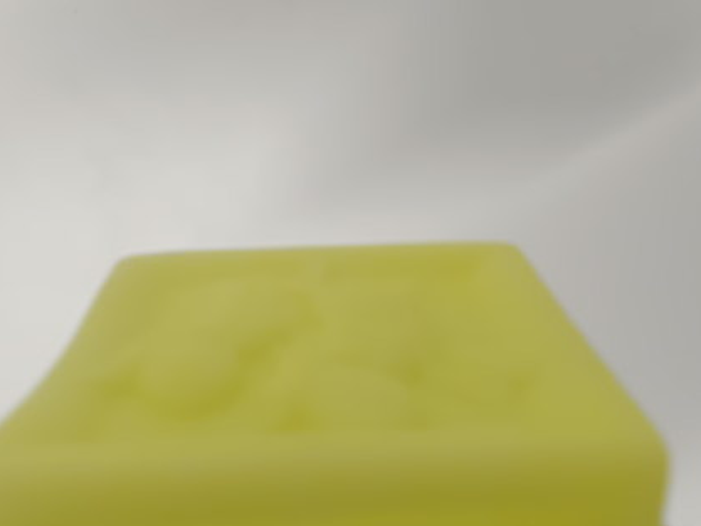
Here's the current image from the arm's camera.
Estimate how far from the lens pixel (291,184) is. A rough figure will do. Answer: 24 cm
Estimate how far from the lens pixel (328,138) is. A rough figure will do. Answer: 23 cm
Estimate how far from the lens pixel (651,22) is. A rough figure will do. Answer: 23 cm
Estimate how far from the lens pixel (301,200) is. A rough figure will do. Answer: 24 cm
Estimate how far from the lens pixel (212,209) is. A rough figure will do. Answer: 24 cm
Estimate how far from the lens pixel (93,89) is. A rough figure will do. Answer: 23 cm
